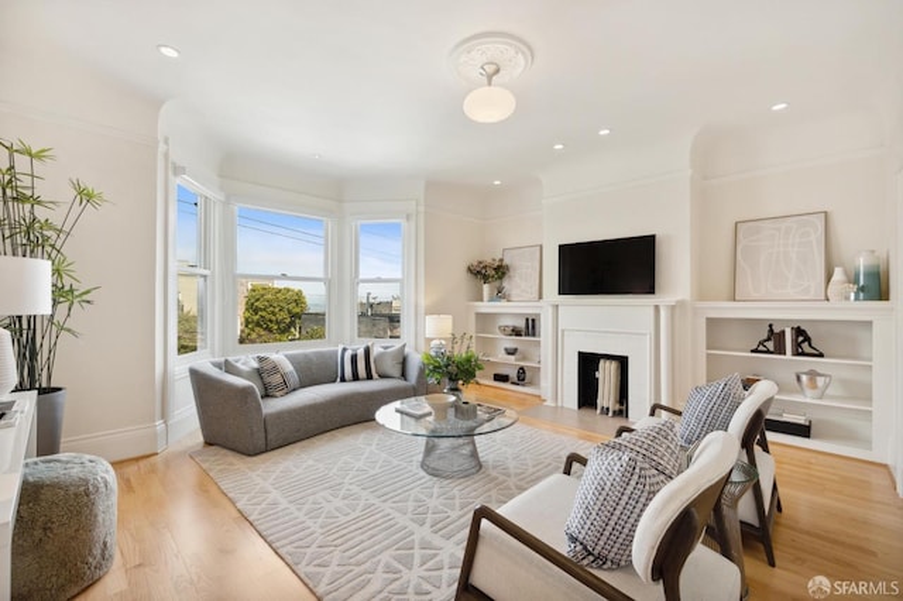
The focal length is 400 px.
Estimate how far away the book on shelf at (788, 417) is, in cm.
361.5
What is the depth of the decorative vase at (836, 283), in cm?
337.3
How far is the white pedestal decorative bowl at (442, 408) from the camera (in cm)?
302.4
